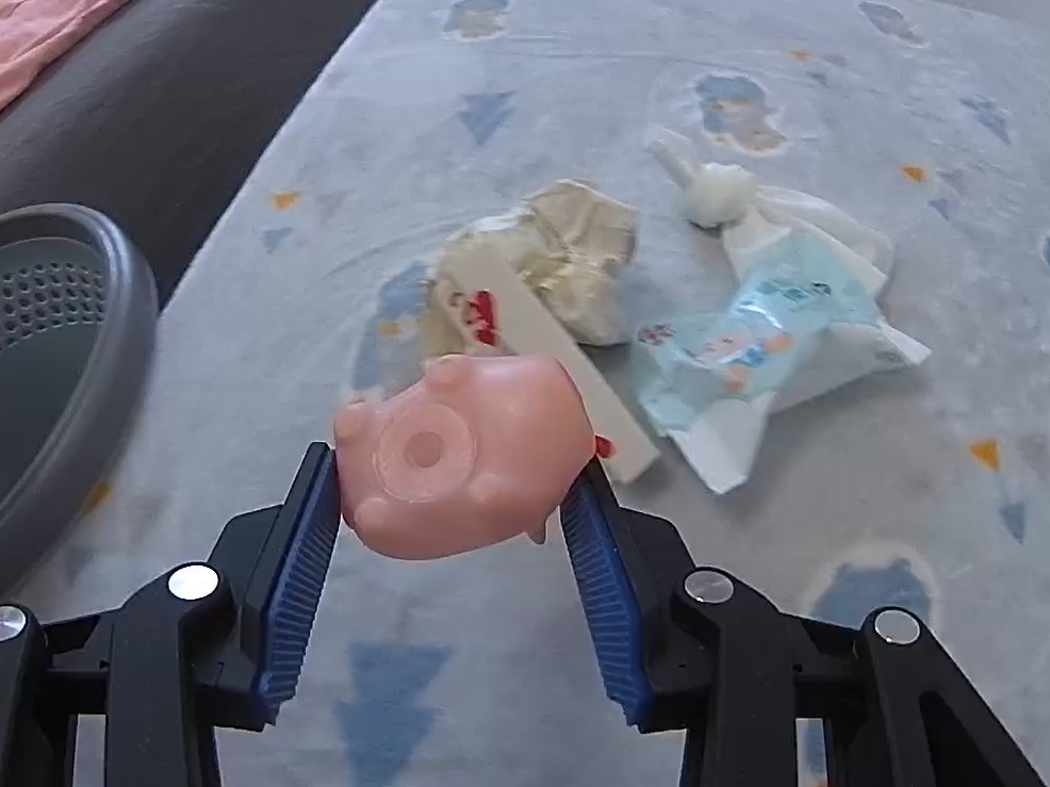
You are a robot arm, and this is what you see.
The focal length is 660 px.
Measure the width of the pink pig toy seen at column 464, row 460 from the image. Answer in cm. 4.3 cm wide.
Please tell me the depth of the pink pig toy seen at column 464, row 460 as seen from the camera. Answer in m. I'd say 0.101 m.
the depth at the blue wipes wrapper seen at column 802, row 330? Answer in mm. That's 186 mm.
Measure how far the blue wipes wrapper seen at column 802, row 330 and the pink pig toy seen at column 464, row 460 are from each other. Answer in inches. About 5.5 in, straight-line.
